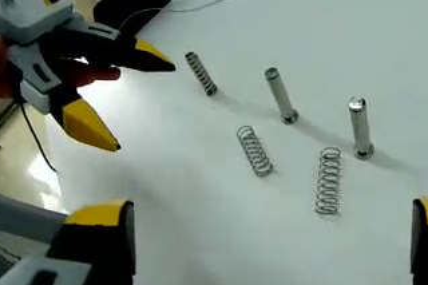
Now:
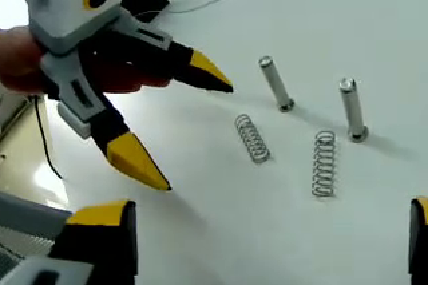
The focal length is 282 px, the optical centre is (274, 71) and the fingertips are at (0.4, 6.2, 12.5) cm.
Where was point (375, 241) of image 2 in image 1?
[377, 259]
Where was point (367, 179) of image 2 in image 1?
[372, 198]
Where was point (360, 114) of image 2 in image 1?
[367, 132]
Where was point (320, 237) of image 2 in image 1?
[322, 254]
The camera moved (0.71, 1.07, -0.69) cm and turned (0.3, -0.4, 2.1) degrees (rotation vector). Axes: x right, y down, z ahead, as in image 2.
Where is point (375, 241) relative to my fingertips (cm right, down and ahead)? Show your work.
In image 1: (377, 259)
Lens distortion: too large to triangulate
Depth ≈ 14.6 cm
Right of the camera ≈ 6.3 cm
Down from the camera ≈ 10.7 cm
From the fingertips = (right, down, depth) − fingertips = (6.3, 10.7, 14.6) − (0.4, 6.2, 12.5) = (5.9, 4.5, 2.1) cm
Is that point where the fingertips would close? no
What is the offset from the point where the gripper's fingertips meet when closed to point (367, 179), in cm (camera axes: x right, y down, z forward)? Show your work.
In image 1: (372, 198)
Lens distortion: too large to triangulate
Depth ≈ 18.2 cm
Right of the camera ≈ 6.6 cm
Down from the camera ≈ 7.7 cm
From the fingertips = (right, down, depth) − fingertips = (6.6, 7.7, 18.2) − (0.4, 6.2, 12.5) = (6.2, 1.5, 5.7) cm
Is that point where the fingertips would close? no
